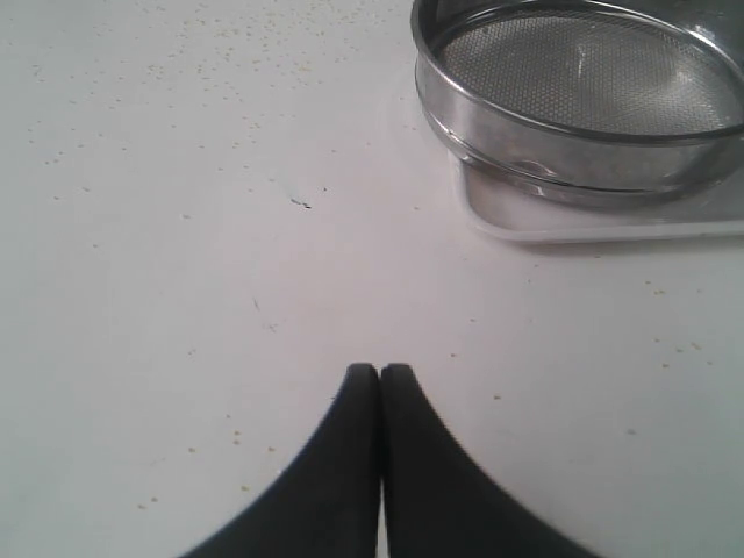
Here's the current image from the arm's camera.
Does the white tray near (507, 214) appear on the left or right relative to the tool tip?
Right, no doubt.
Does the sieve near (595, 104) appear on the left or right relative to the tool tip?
Right, no doubt.
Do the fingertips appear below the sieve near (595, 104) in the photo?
Yes.
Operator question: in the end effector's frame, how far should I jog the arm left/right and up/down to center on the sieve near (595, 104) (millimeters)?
You'd move 131 millimeters right and 35 millimeters up.
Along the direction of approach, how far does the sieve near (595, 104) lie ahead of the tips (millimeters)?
Around 247 millimeters to go.
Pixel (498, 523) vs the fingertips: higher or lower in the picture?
In the picture, pixel (498, 523) appears lower than the fingertips.
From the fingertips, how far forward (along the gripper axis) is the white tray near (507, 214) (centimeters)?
About 19.3 centimeters along the axis.
